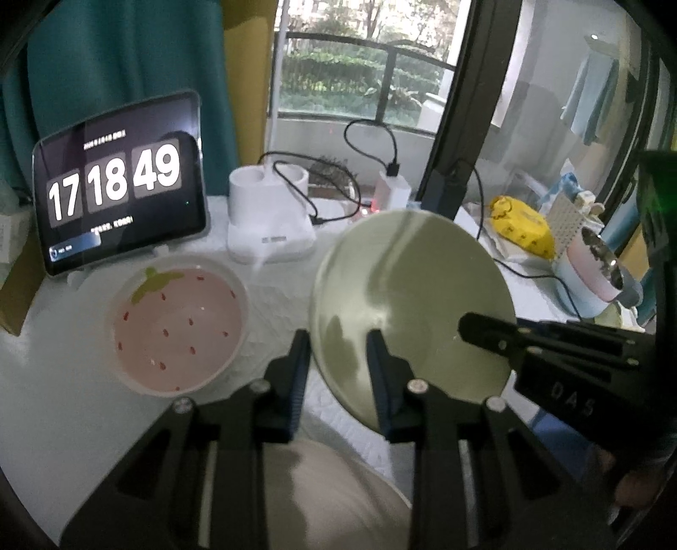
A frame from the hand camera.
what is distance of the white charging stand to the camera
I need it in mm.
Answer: 282
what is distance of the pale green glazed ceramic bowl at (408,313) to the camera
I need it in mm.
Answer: 174
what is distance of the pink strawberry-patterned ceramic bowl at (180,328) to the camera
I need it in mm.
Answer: 197
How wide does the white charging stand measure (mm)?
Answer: 99
